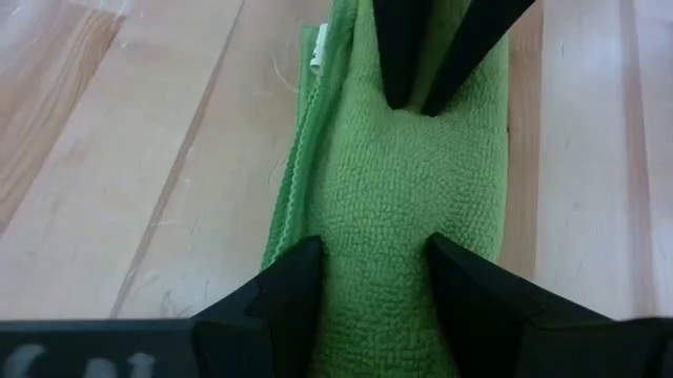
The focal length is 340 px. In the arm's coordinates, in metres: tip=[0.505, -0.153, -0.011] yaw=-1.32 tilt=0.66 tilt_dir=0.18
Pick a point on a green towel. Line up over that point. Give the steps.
Green towel: pixel (405, 179)
Going straight down, the gripper lands at: (370, 251)
Gap right in the picture ≈ 0.008 m
Gap up in the picture ≈ 0.021 m
Picture right, in the arm's axes = (cos(yaw), sin(yaw)) = (cos(-1.32), sin(-1.32)) = (0.248, -0.969)
Picture up, in the arm's axes = (-sin(yaw), cos(yaw)) = (0.969, 0.248)
Move = gap right · picture right + gap up · picture up = 0.008 · (0.248, -0.969) + 0.021 · (0.969, 0.248) = (0.022, -0.003) m
Target = tip + move = (0.505, -0.153) + (0.022, -0.003) = (0.527, -0.156) m
Distance to move = √(0.022² + (-0.003)²) = 0.022 m
Lined up before moving (within 0.02 m)? 0.022 ≥ 0.02, so no
